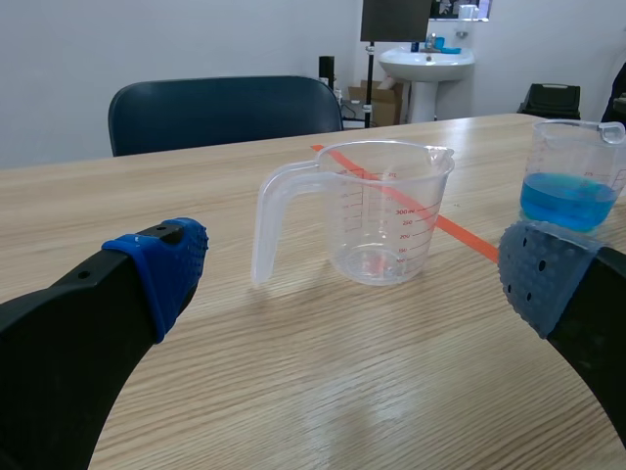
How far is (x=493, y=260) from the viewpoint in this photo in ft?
1.029

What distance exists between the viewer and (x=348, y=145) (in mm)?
287

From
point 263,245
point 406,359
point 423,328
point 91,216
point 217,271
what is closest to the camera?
point 406,359

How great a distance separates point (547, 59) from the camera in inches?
91.77

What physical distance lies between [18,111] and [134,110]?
4.565ft

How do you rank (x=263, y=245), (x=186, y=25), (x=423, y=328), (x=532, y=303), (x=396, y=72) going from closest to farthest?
(x=532, y=303) < (x=423, y=328) < (x=263, y=245) < (x=186, y=25) < (x=396, y=72)

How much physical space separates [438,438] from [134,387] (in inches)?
6.09

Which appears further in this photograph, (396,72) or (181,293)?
(396,72)

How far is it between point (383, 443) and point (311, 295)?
116 millimetres

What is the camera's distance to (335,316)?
25.2 cm

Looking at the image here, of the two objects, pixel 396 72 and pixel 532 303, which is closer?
pixel 532 303

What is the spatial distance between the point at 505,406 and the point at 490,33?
2748 mm

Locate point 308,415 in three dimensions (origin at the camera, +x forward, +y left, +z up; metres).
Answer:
(0.188, 0.004, -0.085)

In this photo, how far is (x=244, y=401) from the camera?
7.64 inches

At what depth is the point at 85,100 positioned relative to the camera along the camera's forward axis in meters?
1.712

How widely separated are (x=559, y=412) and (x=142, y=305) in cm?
20.3

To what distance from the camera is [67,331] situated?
0.069 metres

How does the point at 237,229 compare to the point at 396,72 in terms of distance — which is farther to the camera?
the point at 396,72

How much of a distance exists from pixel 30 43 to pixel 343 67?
1539 millimetres

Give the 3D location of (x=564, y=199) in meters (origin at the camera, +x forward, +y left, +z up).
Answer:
(0.346, -0.226, 0.039)

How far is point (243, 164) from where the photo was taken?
0.516 m

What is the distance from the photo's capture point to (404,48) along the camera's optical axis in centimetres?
256.0

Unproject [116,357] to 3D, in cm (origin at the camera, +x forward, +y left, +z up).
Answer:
(8.2, 4.3, -2.5)
